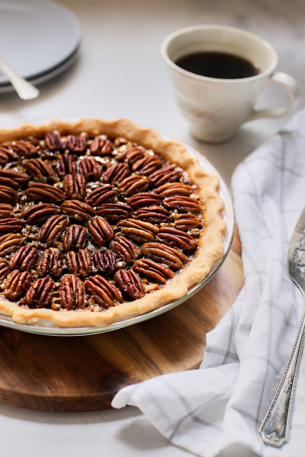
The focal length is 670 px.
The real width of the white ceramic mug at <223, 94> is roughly 9.0 cm.
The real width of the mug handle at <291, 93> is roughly 2.8 cm.
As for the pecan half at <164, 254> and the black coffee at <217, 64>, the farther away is the black coffee.
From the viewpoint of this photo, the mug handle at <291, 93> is 52.0 cm away.
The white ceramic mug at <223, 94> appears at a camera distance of 50.0 cm.
